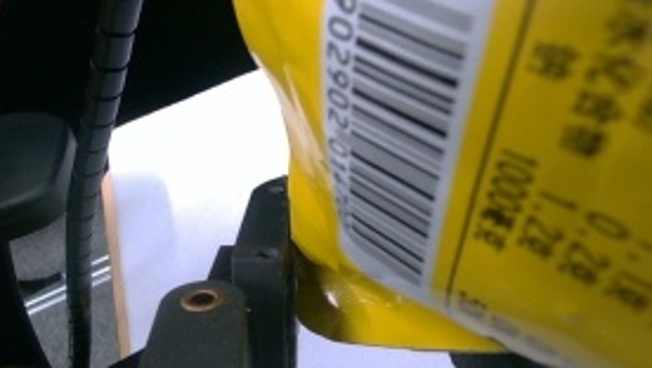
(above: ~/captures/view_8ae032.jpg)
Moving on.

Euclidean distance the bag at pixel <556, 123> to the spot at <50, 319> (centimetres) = 130
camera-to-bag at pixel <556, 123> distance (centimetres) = 4
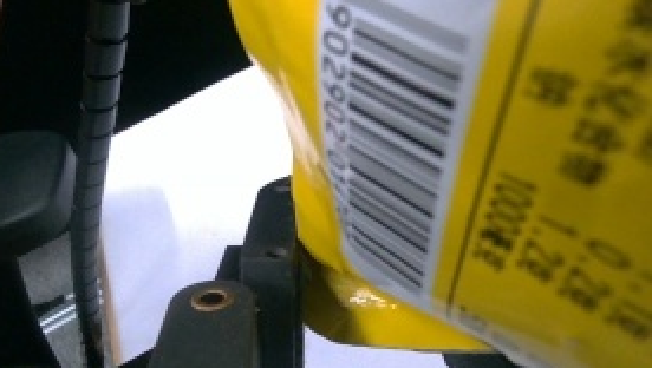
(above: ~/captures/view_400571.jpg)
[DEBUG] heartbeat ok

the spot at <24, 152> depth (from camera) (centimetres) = 26
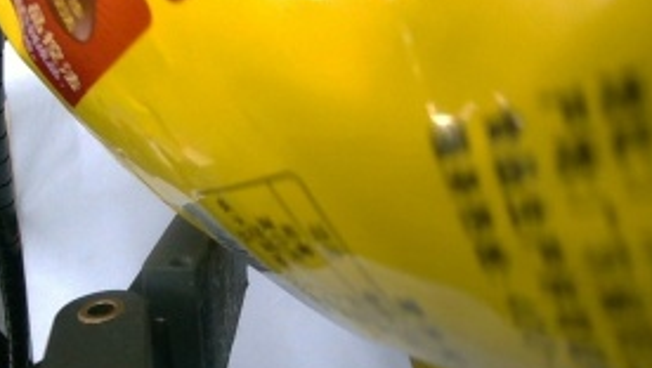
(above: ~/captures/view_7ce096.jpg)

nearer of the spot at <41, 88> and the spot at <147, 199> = spot at <147, 199>
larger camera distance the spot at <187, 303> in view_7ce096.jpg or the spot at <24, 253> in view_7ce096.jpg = spot at <24, 253> in view_7ce096.jpg
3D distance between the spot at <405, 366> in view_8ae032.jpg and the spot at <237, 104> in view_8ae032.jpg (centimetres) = 21
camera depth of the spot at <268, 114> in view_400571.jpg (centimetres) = 34
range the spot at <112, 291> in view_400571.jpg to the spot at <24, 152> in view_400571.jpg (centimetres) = 8
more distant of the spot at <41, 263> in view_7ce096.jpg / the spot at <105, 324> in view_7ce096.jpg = spot at <41, 263> in view_7ce096.jpg
